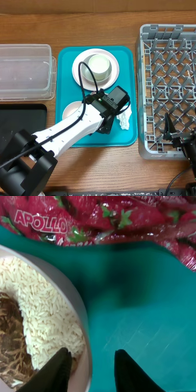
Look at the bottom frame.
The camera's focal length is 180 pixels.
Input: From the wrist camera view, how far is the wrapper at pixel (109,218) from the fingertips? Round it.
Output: About 3 in
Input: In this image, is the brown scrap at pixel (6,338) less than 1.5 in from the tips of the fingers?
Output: No
